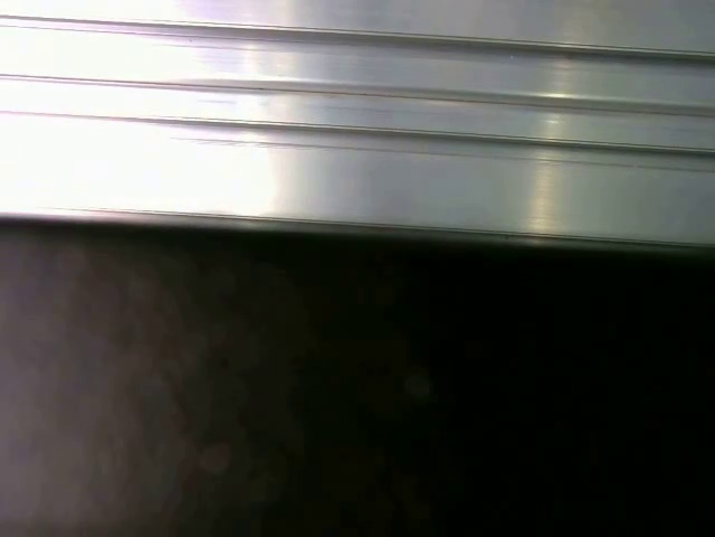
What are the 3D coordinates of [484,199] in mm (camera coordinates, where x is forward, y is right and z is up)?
(170, 49, 29)

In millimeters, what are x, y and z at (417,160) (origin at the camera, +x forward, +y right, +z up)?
(171, 24, 44)

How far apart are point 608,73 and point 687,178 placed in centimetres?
5.0

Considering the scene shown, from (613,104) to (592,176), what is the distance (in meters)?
0.028

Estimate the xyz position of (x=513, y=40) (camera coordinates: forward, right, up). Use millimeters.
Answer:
(170, 61, 91)

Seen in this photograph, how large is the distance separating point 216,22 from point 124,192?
78 mm

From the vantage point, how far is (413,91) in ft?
0.563

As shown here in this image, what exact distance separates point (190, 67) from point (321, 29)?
0.181ft

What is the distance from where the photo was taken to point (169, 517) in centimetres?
15.7

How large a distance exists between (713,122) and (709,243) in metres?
0.045

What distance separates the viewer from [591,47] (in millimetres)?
167

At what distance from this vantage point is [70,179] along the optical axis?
17.9 centimetres

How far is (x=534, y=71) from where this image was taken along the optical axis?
169 mm

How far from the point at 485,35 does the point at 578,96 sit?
0.043 metres

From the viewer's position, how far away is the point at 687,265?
150 mm

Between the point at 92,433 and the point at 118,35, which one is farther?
the point at 118,35

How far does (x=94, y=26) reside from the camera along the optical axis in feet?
0.594

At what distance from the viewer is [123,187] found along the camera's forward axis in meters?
0.178

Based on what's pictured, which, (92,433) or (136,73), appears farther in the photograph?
(136,73)

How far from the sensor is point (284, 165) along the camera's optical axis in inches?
6.86
